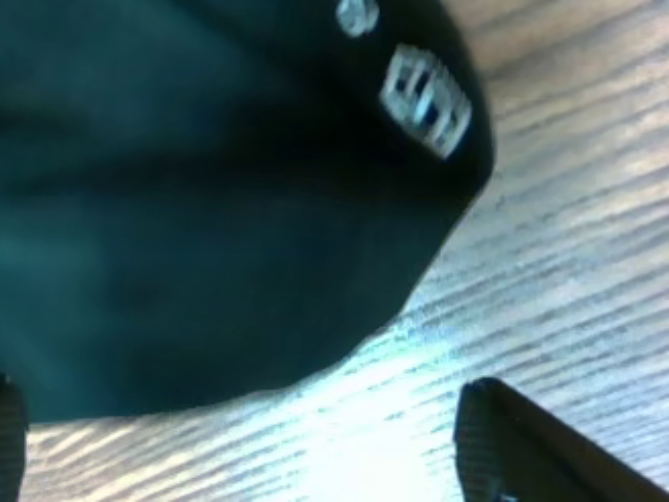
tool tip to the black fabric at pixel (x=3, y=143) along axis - 2.7 inches
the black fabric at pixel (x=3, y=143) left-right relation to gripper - Left
